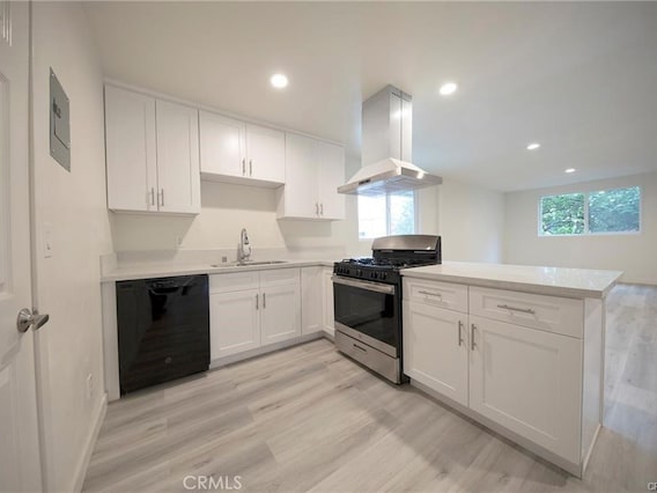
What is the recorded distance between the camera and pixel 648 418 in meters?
1.70

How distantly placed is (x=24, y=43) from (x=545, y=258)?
31.0 ft

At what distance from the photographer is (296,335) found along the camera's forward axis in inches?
104

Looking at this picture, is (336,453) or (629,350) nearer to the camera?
(336,453)

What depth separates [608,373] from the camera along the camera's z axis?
2.25 meters

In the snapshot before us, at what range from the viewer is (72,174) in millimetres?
1178

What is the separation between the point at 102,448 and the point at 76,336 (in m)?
0.69

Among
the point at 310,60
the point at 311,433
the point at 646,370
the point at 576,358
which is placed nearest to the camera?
the point at 576,358

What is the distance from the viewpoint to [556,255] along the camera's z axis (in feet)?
22.9

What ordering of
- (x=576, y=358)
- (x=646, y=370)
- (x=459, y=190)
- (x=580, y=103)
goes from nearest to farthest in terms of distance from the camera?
1. (x=576, y=358)
2. (x=646, y=370)
3. (x=580, y=103)
4. (x=459, y=190)

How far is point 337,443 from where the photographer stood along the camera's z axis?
56.4 inches

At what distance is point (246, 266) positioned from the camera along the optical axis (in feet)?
7.57

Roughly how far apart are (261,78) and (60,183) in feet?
5.28

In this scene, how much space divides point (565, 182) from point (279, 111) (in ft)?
24.0

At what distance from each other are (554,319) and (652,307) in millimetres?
4774

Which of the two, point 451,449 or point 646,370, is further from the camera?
point 646,370

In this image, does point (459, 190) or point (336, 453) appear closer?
point (336, 453)

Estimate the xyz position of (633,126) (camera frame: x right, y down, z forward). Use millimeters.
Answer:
(3688, -1462, 3353)

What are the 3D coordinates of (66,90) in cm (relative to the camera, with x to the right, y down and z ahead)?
(-127, -75, 114)

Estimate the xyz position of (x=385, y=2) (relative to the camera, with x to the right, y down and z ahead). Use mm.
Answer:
(314, -1379, 1457)

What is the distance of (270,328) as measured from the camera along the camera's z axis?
2.46 metres

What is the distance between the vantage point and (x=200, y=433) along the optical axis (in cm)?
147

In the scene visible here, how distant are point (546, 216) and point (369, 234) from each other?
19.0 ft
